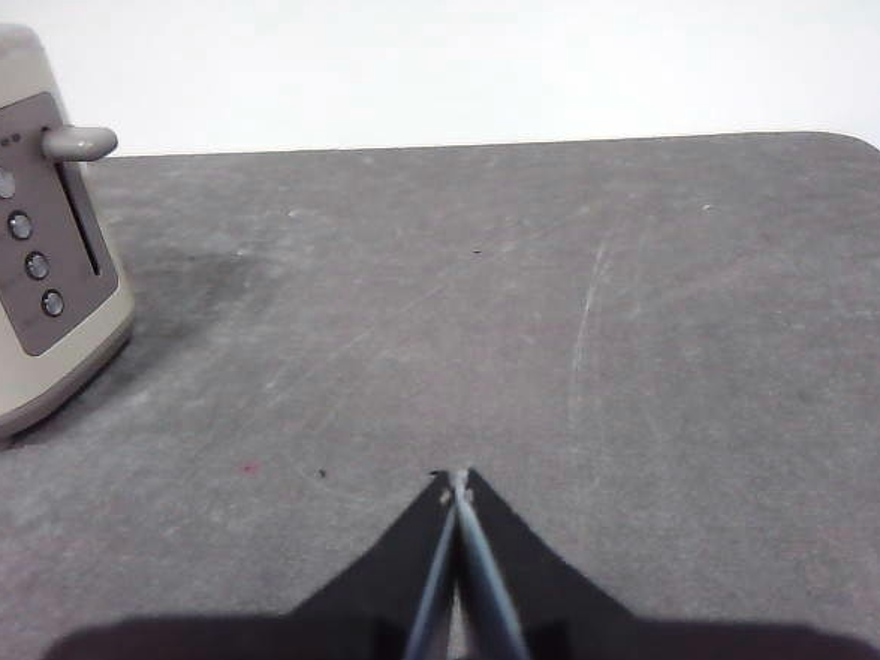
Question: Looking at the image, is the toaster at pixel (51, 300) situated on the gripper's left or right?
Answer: Left.

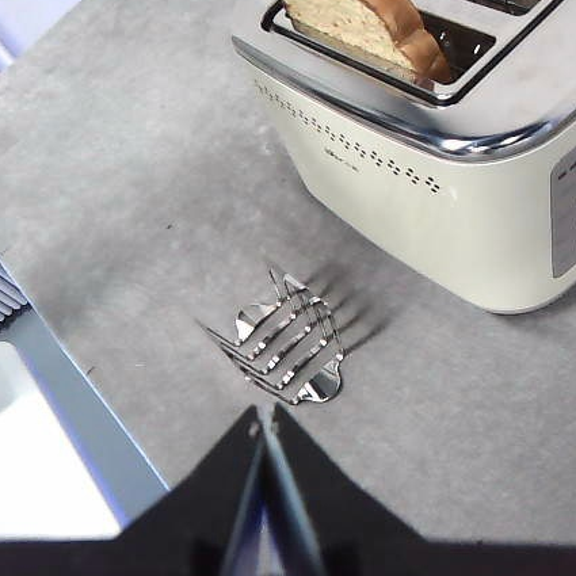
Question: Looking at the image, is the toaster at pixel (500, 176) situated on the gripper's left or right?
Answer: Right.

